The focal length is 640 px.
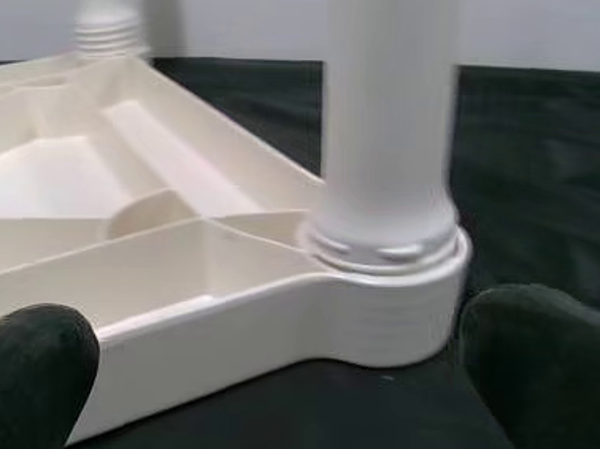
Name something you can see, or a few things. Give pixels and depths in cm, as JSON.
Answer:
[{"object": "upright white leg", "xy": [391, 57], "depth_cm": 17.6}]

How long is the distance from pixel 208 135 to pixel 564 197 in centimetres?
16.7

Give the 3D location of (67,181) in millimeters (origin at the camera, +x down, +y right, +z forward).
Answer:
(-22, -120, 323)

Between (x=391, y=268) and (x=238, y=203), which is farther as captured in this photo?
(x=238, y=203)

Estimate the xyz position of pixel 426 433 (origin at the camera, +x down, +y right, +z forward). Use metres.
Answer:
(0.057, 0.034, 0.177)

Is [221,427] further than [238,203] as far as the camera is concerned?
No

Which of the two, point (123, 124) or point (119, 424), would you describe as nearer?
point (119, 424)

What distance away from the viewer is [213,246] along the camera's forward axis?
227mm

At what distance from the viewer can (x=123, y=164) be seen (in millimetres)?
319

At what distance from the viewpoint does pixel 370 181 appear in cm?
19.4

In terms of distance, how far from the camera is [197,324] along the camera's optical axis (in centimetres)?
18.3

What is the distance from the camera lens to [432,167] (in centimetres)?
19.5

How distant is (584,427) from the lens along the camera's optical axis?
7.6 centimetres

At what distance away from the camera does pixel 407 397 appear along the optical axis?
191 millimetres

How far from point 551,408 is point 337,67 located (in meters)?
0.13

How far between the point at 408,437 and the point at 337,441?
1.9cm

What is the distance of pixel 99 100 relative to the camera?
1.329ft

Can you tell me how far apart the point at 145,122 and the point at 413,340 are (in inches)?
9.52
